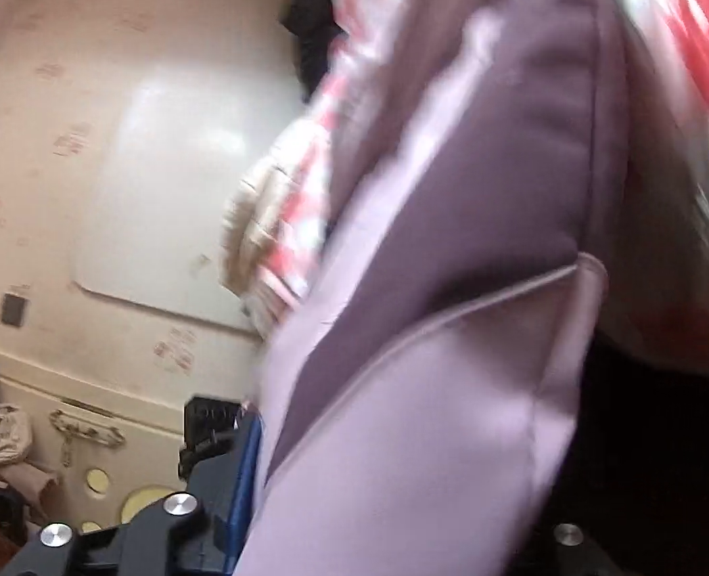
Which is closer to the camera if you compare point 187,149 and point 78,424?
Point 78,424.
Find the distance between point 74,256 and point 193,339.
About 0.455 m.
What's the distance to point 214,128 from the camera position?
About 1.156 m.
